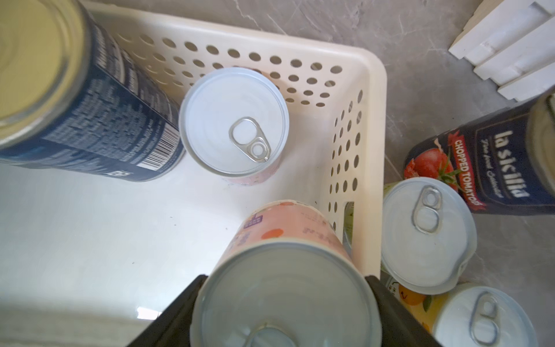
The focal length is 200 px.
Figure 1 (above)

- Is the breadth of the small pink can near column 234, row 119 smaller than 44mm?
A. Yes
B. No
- B.
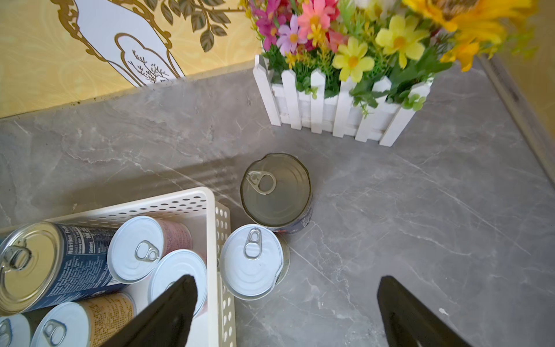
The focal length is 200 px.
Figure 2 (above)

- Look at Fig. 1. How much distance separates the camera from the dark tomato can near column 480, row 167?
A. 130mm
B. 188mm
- A.
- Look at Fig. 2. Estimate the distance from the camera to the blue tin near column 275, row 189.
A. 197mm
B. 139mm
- A.
